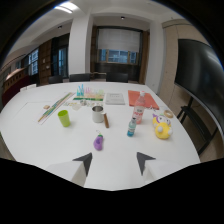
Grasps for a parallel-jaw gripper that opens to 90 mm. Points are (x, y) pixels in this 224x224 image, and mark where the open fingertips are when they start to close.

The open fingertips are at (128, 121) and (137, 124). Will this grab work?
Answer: Yes

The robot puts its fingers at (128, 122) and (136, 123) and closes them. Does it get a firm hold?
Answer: Yes

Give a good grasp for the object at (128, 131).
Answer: [[128, 119], [136, 126]]

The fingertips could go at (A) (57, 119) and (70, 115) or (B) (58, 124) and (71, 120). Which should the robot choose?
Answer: A

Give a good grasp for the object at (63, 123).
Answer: [[57, 119], [70, 114]]

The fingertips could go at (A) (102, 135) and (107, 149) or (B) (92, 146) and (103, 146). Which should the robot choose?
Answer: B

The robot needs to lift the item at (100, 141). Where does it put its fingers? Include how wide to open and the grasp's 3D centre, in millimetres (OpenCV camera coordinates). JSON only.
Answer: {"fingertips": [[92, 142], [104, 143]], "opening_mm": 63, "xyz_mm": [-70, 155, 421]}

